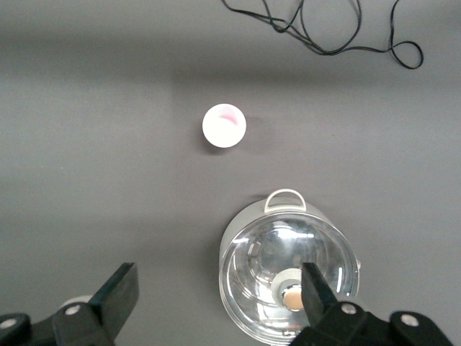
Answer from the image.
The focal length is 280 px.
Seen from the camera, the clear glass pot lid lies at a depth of 566 mm.
